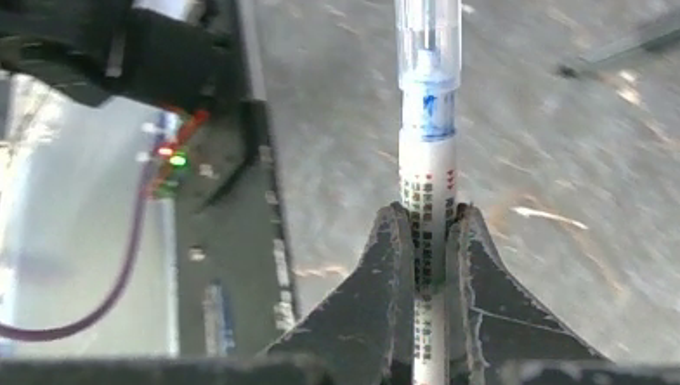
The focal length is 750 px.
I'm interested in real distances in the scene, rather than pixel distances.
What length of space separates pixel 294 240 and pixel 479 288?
12.58 inches

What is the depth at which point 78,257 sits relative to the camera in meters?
0.705

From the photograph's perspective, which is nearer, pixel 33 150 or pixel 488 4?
pixel 488 4

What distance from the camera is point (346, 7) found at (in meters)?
0.432

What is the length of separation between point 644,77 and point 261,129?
276mm

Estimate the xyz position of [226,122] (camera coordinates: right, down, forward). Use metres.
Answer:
(-0.072, -0.047, 0.501)

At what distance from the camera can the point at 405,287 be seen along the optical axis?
0.339ft

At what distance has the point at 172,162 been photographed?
0.547 metres

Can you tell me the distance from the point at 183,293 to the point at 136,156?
0.188 meters

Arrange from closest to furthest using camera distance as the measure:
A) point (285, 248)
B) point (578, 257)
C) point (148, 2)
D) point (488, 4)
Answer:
1. point (578, 257)
2. point (488, 4)
3. point (285, 248)
4. point (148, 2)

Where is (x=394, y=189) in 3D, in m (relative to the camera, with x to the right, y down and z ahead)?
(0.027, -0.002, 0.354)

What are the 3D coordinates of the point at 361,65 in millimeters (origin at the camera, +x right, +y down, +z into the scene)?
(13, -69, 403)

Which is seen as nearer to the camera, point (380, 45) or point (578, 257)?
point (578, 257)

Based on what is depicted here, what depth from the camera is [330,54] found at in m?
0.434

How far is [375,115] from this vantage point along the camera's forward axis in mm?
381

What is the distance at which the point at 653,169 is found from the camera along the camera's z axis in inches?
9.43

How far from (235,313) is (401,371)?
38.1cm

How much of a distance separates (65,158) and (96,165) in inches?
4.45

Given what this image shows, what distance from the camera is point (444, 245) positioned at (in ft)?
0.396

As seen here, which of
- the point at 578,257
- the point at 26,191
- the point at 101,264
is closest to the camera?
the point at 578,257

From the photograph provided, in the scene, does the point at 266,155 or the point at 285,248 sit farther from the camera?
the point at 266,155

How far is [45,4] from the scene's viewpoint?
447mm

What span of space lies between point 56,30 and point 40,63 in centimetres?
2.3
